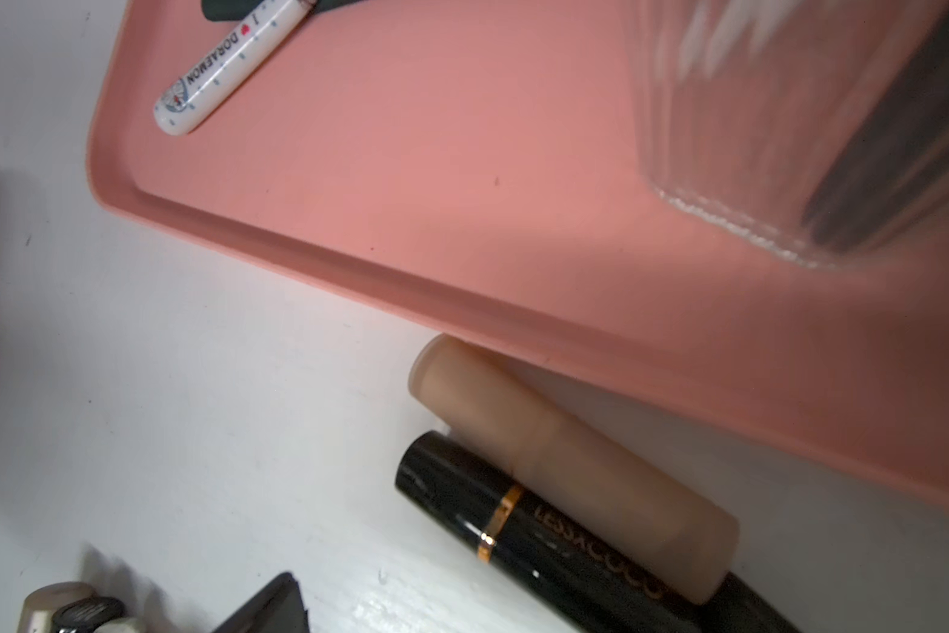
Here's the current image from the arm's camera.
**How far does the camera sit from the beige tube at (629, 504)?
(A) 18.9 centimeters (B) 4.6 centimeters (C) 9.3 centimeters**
(C) 9.3 centimeters

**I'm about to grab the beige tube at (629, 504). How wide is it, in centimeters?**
1.9 centimeters.

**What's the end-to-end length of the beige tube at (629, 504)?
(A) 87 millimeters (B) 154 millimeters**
(A) 87 millimeters

